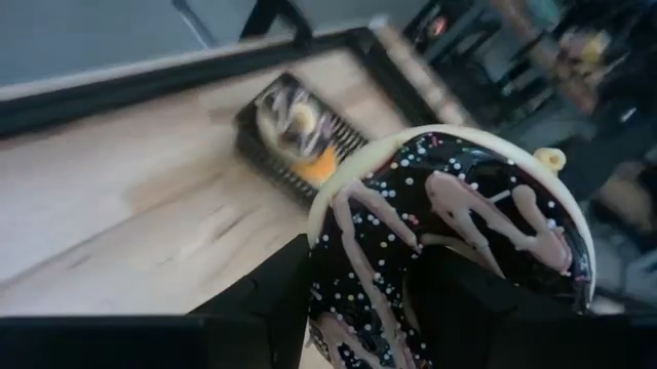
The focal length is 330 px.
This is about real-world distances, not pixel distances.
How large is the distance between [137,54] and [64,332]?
1.636 metres

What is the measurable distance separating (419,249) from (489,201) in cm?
2.0

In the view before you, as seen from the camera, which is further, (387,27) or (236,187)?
(387,27)

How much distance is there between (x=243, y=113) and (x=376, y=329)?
0.866 feet

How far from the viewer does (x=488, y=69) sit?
2.440 m

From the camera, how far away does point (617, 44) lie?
1.940 m

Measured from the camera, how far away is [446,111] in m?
0.653

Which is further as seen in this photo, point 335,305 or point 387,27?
point 387,27

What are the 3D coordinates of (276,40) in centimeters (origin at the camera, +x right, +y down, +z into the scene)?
(-7.4, -20.2, 45.4)

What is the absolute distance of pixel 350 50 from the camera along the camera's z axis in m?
0.556

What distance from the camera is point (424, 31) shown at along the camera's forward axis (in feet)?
7.223

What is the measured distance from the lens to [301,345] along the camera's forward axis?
0.282 feet

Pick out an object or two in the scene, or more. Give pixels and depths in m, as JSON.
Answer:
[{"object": "dark basket", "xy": [298, 133], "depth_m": 0.321}]

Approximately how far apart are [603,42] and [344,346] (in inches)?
96.50

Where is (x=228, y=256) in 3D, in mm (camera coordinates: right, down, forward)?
(-91, 62, 296)

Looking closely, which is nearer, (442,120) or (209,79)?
(209,79)

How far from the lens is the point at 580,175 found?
1.375 ft

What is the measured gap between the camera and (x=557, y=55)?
1.526 m
